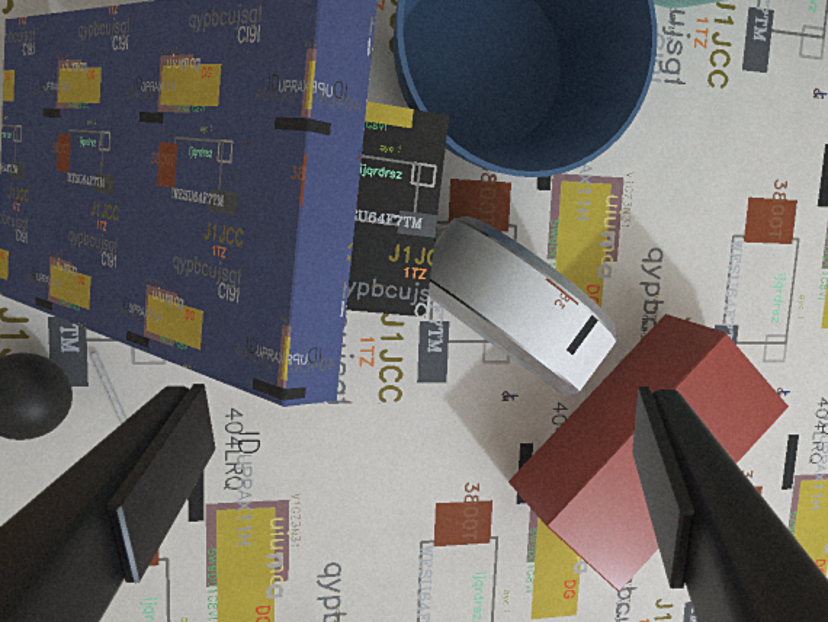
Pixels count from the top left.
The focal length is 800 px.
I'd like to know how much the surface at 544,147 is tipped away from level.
79 degrees
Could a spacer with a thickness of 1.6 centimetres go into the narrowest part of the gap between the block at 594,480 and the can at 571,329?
Yes
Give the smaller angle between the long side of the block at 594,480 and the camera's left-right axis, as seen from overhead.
45 degrees
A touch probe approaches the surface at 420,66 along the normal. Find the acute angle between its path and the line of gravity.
0 degrees
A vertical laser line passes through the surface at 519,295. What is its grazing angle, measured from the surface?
69 degrees
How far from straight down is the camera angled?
14 degrees
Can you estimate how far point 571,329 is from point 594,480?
8.1 centimetres
